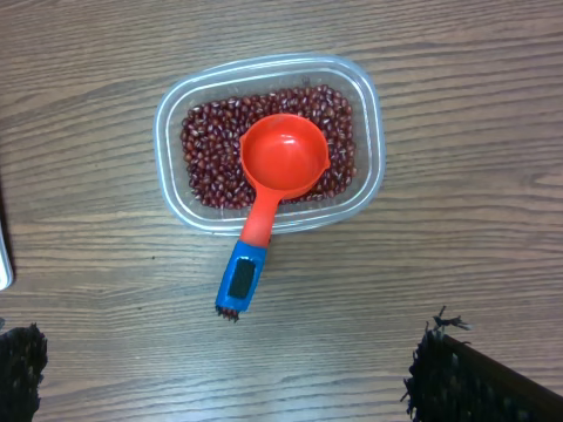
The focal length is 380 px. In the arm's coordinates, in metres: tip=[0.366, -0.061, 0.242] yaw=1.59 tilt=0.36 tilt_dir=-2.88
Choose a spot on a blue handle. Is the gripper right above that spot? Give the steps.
Blue handle: at (241, 279)
Spot straight below the gripper: (257, 241)
Error right in the image ≈ -0.010 m
Error up in the image ≈ -0.025 m
Image right, in the arm's axes = (cos(yaw), sin(yaw)) = (cos(1.59), sin(1.59)) = (-0.019, 1.000)
Image up, in the arm's axes = (-sin(yaw), cos(yaw)) = (-1.000, -0.019)
Move = error right * image right + error up * image up = -0.010 * (-0.019, 1.000) + (-0.025) * (-1.000, -0.019) = (0.025, -0.010) m
Goal = tip + move = (0.366, -0.061) + (0.025, -0.010) = (0.391, -0.071) m
Length of the move = sqrt(0.025^2 + (-0.010)^2) = 0.027 m
Lined up (within 0.02 m)? 0.027 >= 0.02, so no
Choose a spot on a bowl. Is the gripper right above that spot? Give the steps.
Bowl: at (253, 76)
Spot straight below the gripper: (257, 241)
Error right in the image ≈ -0.004 m
Error up in the image ≈ 0.114 m
Image right, in the arm's axes = (cos(yaw), sin(yaw)) = (cos(1.59), sin(1.59)) = (-0.019, 1.000)
Image up, in the arm's axes = (-sin(yaw), cos(yaw)) = (-1.000, -0.019)
Move = error right * image right + error up * image up = -0.004 * (-0.019, 1.000) + 0.114 * (-1.000, -0.019) = (-0.114, -0.006) m
Goal = tip + move = (0.366, -0.061) + (-0.114, -0.006) = (0.252, -0.067) m
Length of the move = sqrt((-0.114)^2 + (-0.006)^2) = 0.114 m
Lined up (within 0.02 m)? 0.114 >= 0.02, so no
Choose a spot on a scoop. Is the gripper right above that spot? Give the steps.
Scoop: at (285, 147)
Spot straight below the gripper: (257, 241)
Error right in the image ≈ 0.019 m
Error up in the image ≈ 0.067 m
Image right, in the arm's axes = (cos(yaw), sin(yaw)) = (cos(1.59), sin(1.59)) = (-0.019, 1.000)
Image up, in the arm's axes = (-sin(yaw), cos(yaw)) = (-1.000, -0.019)
Move = error right * image right + error up * image up = 0.019 * (-0.019, 1.000) + 0.067 * (-1.000, -0.019) = (-0.067, 0.018) m
Goal = tip + move = (0.366, -0.061) + (-0.067, 0.018) = (0.299, -0.043) m
Length of the move = sqrt((-0.067)^2 + 0.018^2) = 0.069 m
Lined up (within 0.02 m)? 0.069 >= 0.02, so no
